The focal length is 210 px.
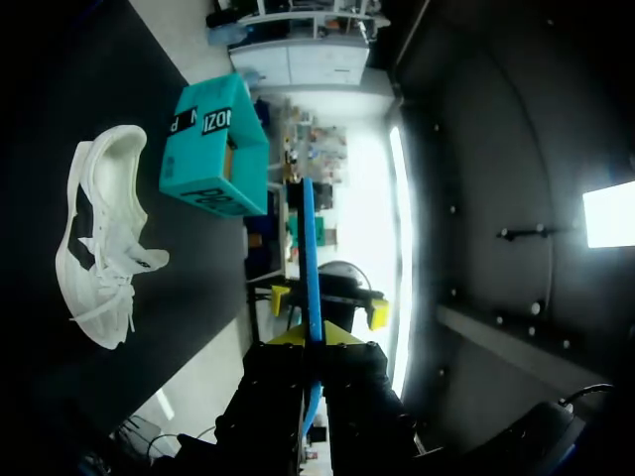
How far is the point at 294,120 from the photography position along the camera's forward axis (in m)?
2.837

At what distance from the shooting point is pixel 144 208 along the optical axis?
0.949 feet

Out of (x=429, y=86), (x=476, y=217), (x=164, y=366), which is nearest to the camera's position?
(x=164, y=366)

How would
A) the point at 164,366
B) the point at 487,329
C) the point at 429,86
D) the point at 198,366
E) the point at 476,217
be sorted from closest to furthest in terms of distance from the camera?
the point at 164,366 → the point at 198,366 → the point at 487,329 → the point at 476,217 → the point at 429,86

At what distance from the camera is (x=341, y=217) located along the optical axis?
3.146 m

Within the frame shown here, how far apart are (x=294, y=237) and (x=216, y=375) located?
196.6 cm

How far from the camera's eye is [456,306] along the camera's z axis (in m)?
2.417

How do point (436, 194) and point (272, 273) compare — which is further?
point (436, 194)

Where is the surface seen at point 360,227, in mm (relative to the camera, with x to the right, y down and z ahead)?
(660, -236, 3181)

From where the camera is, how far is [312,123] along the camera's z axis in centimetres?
311.3

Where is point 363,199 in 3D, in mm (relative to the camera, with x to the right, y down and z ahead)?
(727, -684, 3227)

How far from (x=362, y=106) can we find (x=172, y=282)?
12.599 feet

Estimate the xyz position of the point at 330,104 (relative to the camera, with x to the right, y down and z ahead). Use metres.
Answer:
(0.224, -2.372, 3.025)

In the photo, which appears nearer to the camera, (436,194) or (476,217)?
(476,217)

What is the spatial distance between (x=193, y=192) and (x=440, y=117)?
12.374ft

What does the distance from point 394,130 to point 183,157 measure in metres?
3.406

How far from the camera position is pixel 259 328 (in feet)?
9.755

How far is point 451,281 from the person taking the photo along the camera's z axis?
286.3 centimetres

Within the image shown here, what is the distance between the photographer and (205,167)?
12.81 inches

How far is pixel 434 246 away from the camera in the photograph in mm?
2955

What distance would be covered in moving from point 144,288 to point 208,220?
33.4cm

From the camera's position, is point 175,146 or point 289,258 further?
point 289,258

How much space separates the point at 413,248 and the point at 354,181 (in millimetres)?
1387
